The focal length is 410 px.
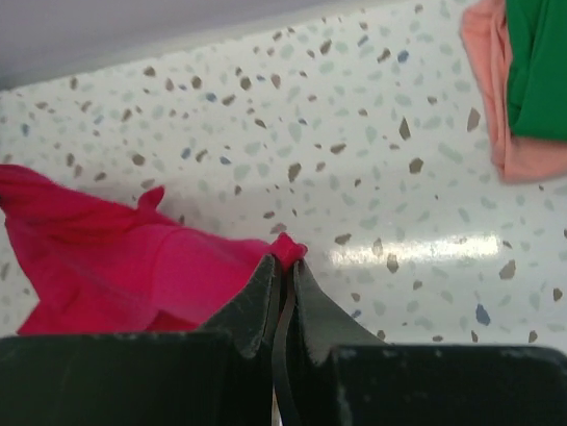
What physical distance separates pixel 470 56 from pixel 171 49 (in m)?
0.39

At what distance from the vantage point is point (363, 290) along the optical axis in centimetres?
45.0

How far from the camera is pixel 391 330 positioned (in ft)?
1.43

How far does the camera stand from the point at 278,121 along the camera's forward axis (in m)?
0.51

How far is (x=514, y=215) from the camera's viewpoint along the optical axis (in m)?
0.42

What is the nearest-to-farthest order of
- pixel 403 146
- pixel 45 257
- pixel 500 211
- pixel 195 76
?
pixel 45 257 < pixel 500 211 < pixel 403 146 < pixel 195 76

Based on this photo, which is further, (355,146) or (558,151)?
(355,146)

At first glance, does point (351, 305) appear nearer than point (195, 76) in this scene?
Yes

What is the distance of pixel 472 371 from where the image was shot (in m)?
0.03

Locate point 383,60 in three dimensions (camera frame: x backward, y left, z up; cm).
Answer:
(-49.0, -12.0, 18.2)

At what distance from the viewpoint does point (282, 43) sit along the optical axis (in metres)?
0.53

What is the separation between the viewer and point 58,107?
0.61 metres

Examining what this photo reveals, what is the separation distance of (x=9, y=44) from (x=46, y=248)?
383 millimetres

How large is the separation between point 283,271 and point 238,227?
0.37 metres

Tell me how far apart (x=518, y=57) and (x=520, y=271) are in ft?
0.70

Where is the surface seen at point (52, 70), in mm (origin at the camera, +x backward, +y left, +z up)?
(-625, 353, 218)

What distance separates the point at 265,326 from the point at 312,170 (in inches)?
16.27

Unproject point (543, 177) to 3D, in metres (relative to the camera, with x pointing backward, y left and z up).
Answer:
(-0.422, -0.272, 0.037)

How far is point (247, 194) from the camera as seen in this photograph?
0.51 meters

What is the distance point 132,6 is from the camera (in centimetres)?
53.1

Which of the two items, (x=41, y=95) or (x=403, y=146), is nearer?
(x=403, y=146)

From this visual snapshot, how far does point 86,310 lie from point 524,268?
430 millimetres

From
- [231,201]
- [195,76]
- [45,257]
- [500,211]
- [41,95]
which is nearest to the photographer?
[45,257]
